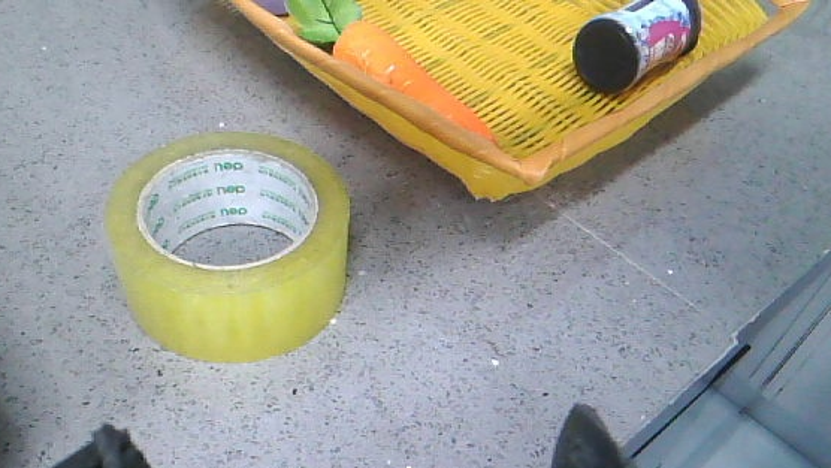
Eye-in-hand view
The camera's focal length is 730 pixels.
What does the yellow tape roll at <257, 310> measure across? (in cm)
~10 centimeters.
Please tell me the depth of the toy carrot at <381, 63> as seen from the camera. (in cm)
~43 centimeters.
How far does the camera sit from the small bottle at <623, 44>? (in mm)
~448 millimeters.
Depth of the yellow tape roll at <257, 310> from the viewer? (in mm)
~315 millimeters.
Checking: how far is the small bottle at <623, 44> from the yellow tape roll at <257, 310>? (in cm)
~29 centimeters.
